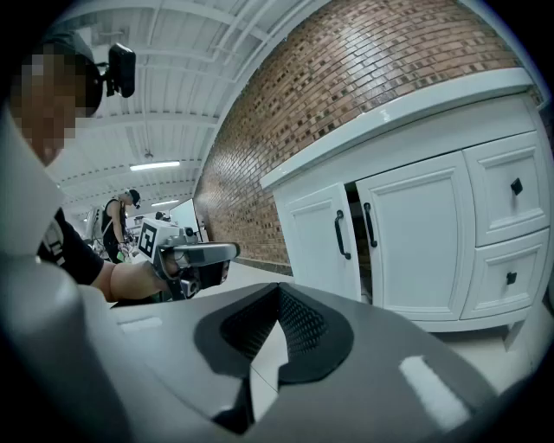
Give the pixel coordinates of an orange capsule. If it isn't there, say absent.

absent

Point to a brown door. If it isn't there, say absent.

absent

